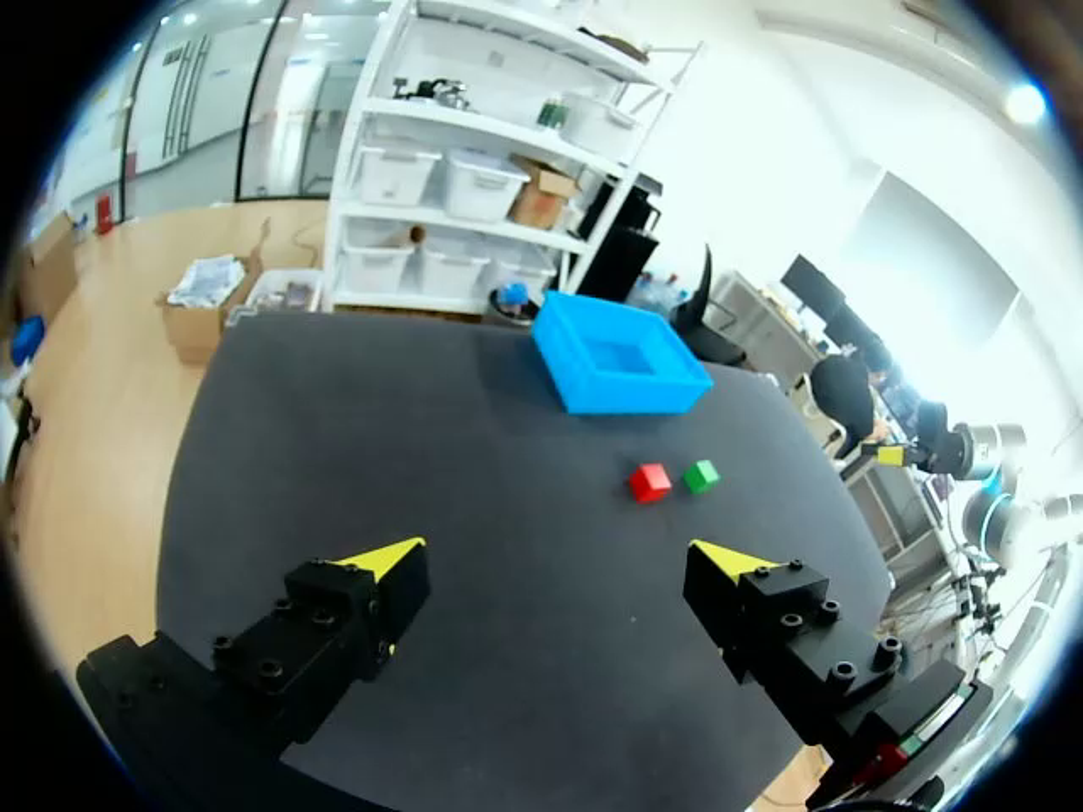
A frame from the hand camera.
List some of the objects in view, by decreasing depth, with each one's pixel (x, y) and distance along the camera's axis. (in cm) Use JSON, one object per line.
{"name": "black computer monitor", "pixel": [802, 279], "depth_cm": 243.9}
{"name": "black computer monitor", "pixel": [845, 327], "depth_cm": 213.7}
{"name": "clear plastic storage box", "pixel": [513, 261], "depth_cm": 159.7}
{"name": "black office chair", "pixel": [704, 342], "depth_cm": 157.7}
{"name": "clear plastic storage box", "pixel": [452, 263], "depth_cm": 136.7}
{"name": "cardboard box", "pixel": [542, 200], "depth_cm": 126.1}
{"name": "clear plastic storage box", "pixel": [373, 263], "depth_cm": 122.3}
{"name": "white storage shelf", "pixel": [432, 213], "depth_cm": 113.1}
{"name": "clear plastic storage box", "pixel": [481, 186], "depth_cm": 109.3}
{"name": "clear plastic storage box", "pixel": [596, 126], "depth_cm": 105.8}
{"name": "clear plastic storage box", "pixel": [393, 171], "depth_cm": 94.4}
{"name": "blue plastic bin", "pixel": [601, 356], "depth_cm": 54.4}
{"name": "green cube", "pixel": [701, 476], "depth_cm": 41.6}
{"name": "red cube", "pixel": [648, 482], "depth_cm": 36.7}

